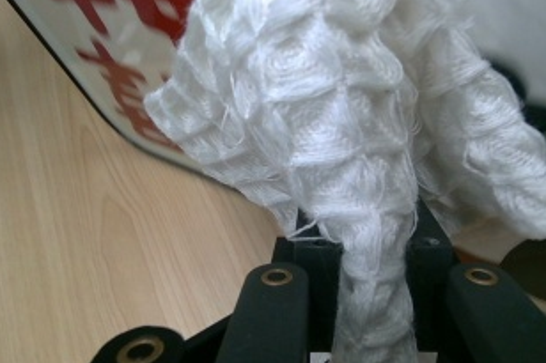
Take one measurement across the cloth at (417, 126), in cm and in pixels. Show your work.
Real span: about 6.7 cm
Opposite edges: (276, 214), (500, 75)
Apparent span = sqrt((500 - 276)^2 + (214 - 75)^2) = 264 px
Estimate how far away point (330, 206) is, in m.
0.076
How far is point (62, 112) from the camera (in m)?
0.254
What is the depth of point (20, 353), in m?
0.195
